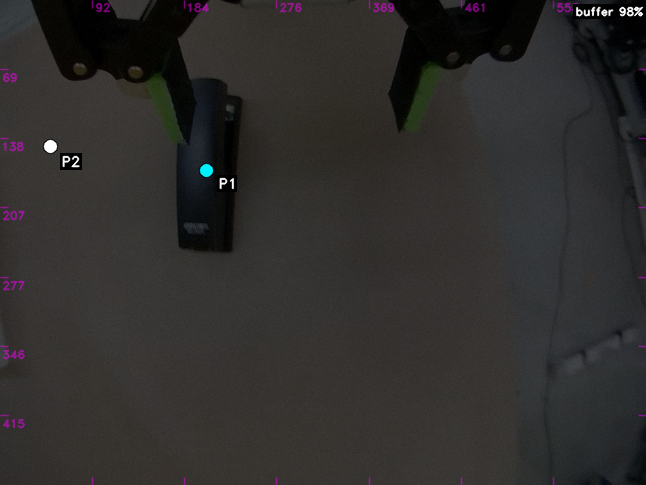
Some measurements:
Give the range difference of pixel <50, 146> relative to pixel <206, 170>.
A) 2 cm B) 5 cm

B

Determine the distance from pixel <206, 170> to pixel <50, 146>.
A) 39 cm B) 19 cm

B

